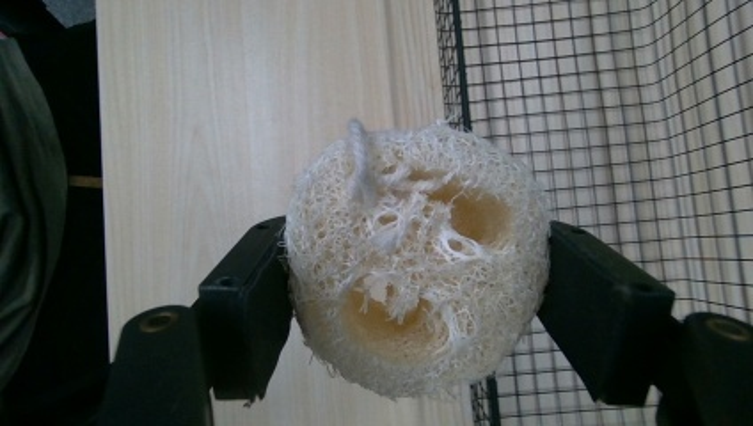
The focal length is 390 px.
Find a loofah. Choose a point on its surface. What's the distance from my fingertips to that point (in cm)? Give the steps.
Where the fingertips would meet: at (406, 235), depth ≈ 11.2 cm
Loofah: at (416, 231), depth ≈ 7.1 cm
Ahead = object depth − fingertip depth = 7.1 − 11.2 = -4.1 cm
Right of the fingertips ≈ -0.1 cm
Down from the fingertips ≈ -0.3 cm
Distance = √(ahead² + right² + down²) = √((-4.1)² + (-0.1)² + (-0.3)²) = 4.1 cm
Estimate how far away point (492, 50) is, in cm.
26.5
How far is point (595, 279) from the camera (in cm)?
7.0
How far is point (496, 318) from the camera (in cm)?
7.3
